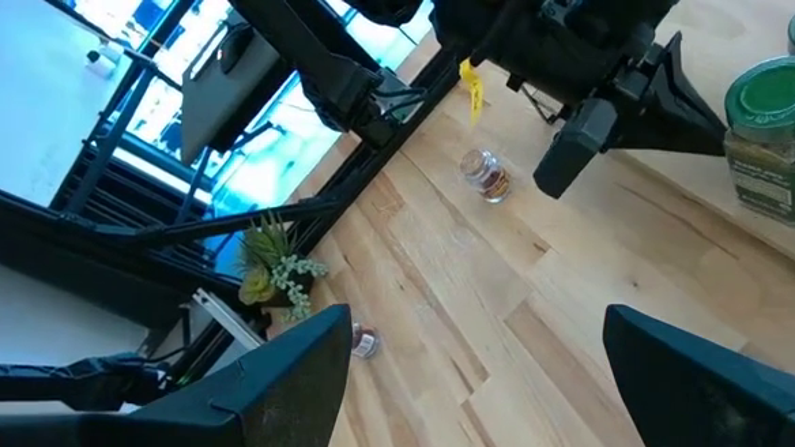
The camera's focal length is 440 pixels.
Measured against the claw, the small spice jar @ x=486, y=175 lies right.
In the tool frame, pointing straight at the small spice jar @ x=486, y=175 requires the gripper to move down.
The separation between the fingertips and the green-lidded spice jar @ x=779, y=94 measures 22 cm.
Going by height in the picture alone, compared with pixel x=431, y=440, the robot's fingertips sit higher.
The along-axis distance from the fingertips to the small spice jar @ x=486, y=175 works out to 40 cm.
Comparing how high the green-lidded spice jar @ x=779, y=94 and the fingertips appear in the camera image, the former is higher.
